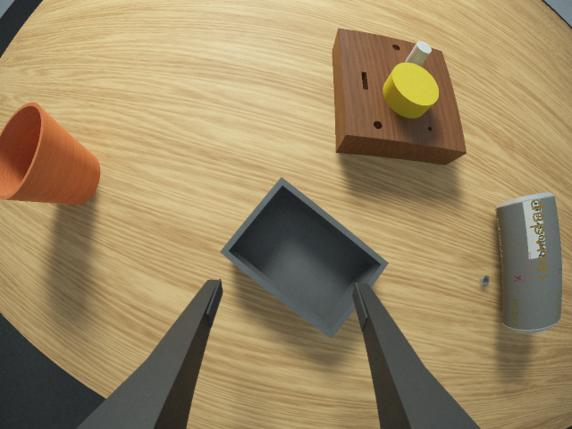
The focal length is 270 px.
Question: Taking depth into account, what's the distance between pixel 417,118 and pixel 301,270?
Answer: 151 millimetres.

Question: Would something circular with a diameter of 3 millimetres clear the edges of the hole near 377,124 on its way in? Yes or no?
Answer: Yes.

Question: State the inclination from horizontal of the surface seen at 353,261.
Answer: 0 degrees.

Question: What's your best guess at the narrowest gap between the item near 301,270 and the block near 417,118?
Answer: 53 millimetres.

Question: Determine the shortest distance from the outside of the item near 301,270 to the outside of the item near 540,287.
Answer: 128 millimetres.

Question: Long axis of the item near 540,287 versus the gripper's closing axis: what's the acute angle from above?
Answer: 83 degrees.

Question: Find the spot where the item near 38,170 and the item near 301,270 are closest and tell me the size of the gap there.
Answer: 138 millimetres.

